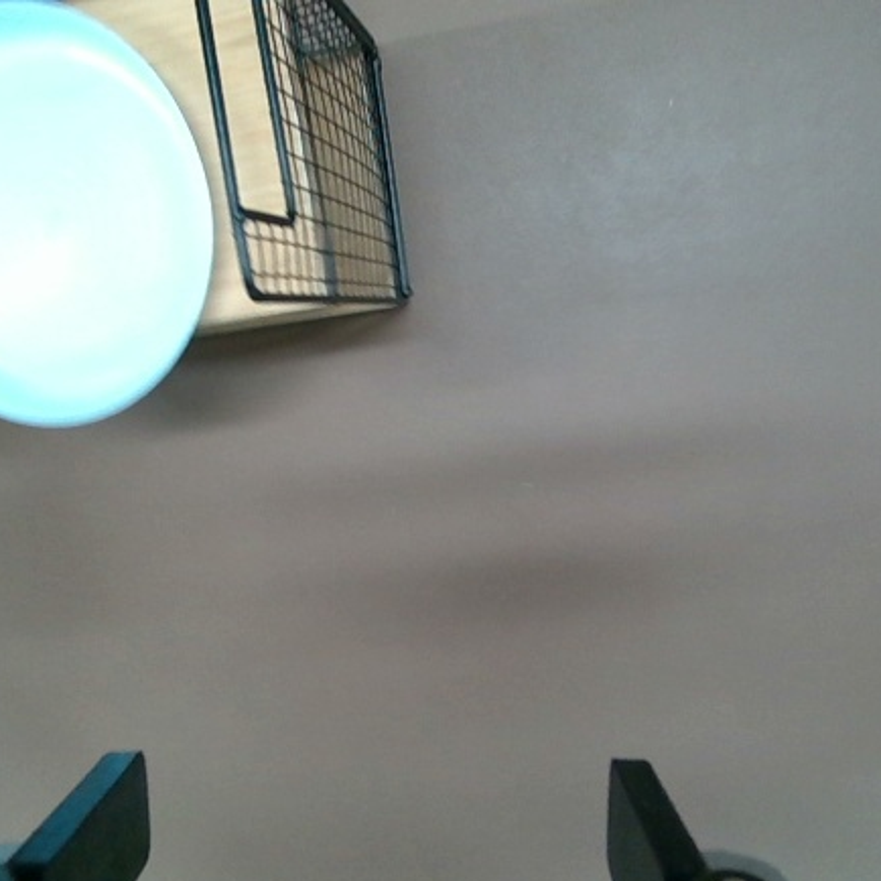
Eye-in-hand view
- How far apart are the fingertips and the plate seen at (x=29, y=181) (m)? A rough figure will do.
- 0.35m
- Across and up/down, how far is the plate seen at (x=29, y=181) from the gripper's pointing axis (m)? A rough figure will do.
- 0.18m to the left, 0.18m up
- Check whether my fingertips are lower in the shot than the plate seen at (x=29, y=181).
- yes
